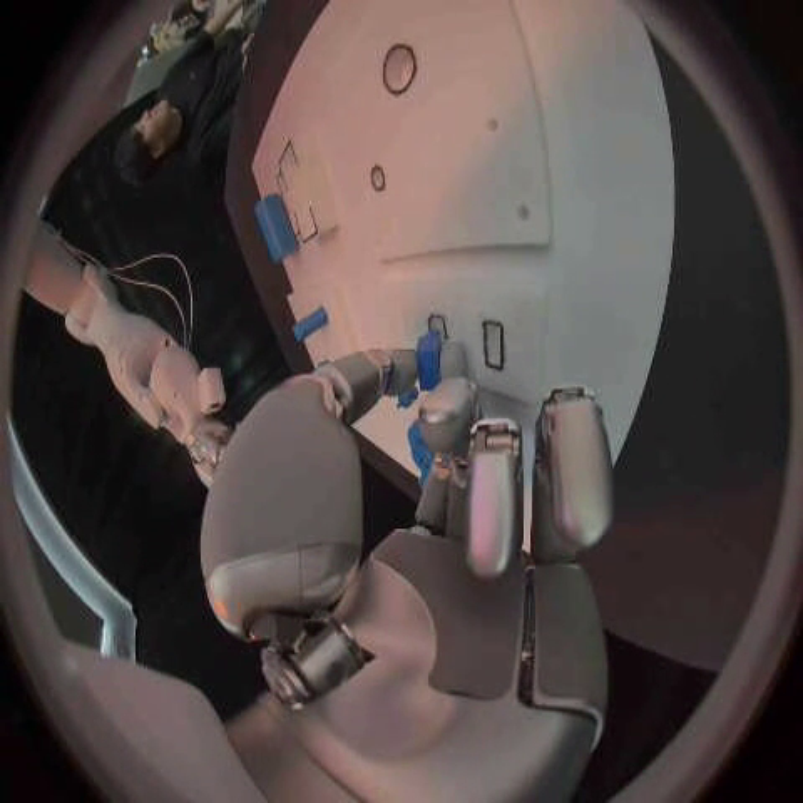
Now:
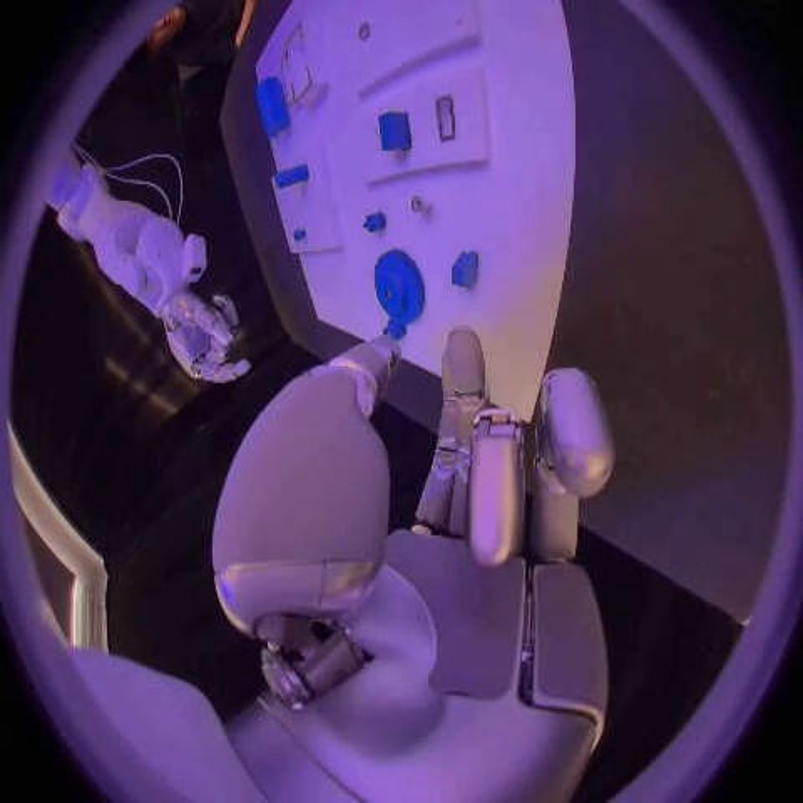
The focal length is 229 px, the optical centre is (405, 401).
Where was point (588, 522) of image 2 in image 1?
[603, 624]
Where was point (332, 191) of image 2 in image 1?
[354, 342]
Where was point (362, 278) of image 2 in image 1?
[392, 421]
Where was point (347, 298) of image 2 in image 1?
[376, 426]
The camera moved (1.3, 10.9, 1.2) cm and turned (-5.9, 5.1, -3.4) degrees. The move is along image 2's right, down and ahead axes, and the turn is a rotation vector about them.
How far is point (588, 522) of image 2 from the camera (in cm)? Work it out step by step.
Match in image 1: (603, 624)
Lens distortion: too large to triangulate
Estimated depth ~ 19.5 cm
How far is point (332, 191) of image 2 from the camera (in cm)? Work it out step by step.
Match in image 1: (354, 342)
Lens distortion: too large to triangulate
Estimated depth ~ 20.1 cm
